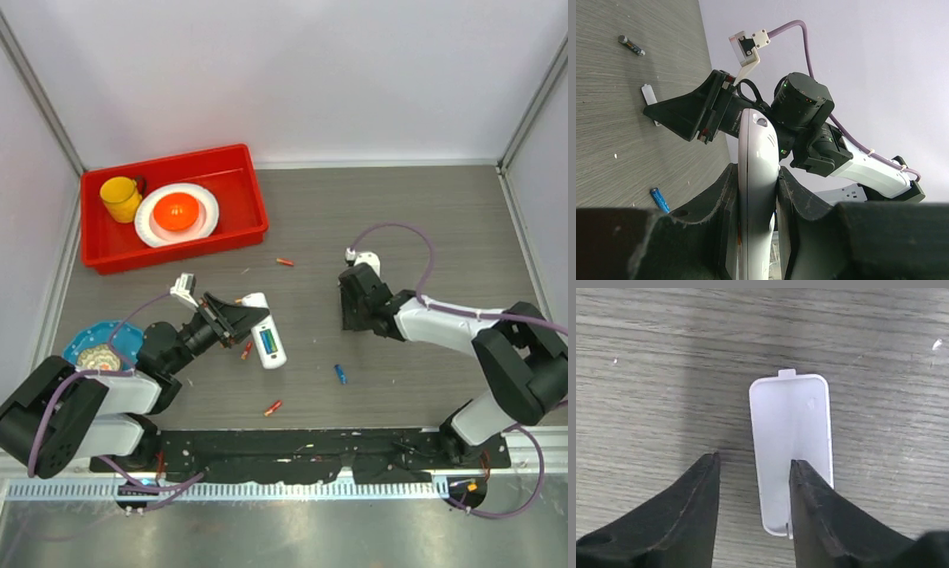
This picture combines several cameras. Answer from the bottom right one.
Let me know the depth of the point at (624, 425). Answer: ~15.2 cm
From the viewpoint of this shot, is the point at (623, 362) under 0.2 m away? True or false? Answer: true
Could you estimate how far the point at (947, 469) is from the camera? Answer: ~15.0 cm
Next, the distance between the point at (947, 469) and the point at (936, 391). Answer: ~3.0 cm
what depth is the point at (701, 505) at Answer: ~11.0 cm
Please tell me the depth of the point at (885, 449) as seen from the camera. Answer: ~14.9 cm
